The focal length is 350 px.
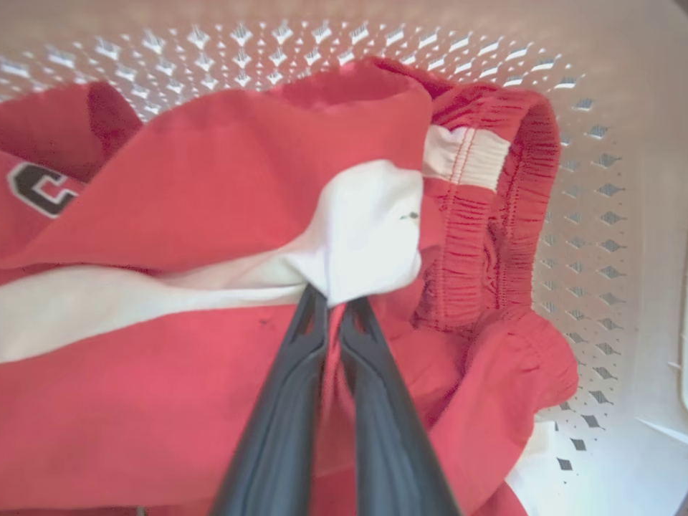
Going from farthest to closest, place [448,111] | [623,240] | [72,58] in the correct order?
[72,58] → [623,240] → [448,111]

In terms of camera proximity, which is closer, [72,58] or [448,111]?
[448,111]

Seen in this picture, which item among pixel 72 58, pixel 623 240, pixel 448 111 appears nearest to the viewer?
pixel 448 111

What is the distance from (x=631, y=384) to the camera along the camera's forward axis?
0.154m

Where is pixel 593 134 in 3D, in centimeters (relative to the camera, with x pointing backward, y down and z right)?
(-13.5, -4.9, 9.8)

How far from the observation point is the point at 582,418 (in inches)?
6.88

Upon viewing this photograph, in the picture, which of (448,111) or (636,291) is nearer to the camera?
(448,111)

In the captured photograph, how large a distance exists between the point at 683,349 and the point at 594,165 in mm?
80

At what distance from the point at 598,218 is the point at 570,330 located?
0.195 ft

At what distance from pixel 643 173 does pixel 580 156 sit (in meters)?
0.023

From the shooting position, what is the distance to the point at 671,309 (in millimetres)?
134

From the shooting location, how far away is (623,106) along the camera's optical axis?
119 millimetres

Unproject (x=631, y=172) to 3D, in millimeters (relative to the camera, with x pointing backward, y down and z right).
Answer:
(-132, -33, 111)

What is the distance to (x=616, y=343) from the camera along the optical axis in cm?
15.8

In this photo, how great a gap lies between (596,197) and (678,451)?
0.110 m

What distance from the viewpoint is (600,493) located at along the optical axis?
0.158 meters

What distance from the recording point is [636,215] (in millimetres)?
137

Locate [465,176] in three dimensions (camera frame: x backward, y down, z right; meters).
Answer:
(-0.122, -0.029, 0.042)

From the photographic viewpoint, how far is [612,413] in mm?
162

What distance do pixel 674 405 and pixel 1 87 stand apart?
0.353 m

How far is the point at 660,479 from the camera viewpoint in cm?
14.3

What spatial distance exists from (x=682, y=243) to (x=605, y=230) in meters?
0.028
